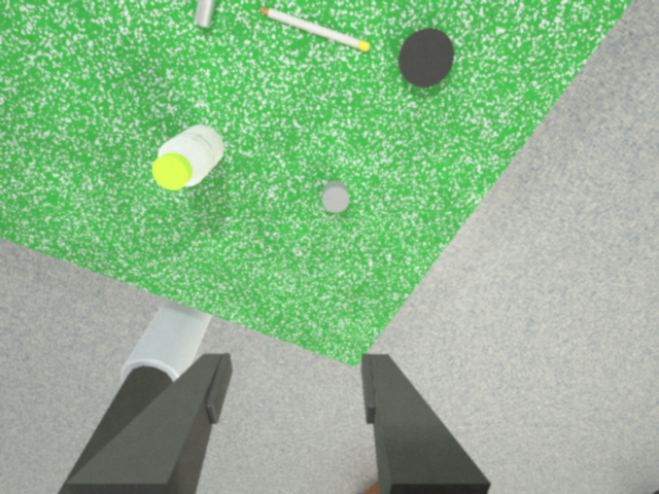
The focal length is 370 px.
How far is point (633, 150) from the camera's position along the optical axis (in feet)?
3.443

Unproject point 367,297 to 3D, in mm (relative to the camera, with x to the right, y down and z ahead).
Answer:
(51, 70, 501)

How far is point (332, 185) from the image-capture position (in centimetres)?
40.6

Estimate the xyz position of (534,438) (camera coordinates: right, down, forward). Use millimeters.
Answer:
(950, 888, 1695)

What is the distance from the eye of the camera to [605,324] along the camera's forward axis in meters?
1.364

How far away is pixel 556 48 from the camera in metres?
0.357

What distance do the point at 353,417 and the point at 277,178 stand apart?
145.9cm

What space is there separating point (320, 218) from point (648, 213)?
1.229 metres

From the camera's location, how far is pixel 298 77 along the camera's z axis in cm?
36.8

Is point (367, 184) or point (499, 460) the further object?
point (499, 460)

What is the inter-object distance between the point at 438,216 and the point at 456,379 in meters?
1.264

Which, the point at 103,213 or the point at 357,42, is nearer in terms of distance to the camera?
the point at 357,42

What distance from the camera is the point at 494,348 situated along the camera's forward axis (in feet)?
4.649

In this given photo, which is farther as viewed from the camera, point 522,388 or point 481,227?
point 522,388

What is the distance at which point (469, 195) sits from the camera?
1.410 feet

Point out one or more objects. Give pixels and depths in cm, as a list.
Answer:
- cylinder (335, 197): 40.6 cm
- pencil (315, 29): 34.2 cm
- cap (426, 58): 34.6 cm
- bottle (187, 157): 32.3 cm

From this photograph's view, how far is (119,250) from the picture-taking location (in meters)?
0.462

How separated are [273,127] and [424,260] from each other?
0.248 m
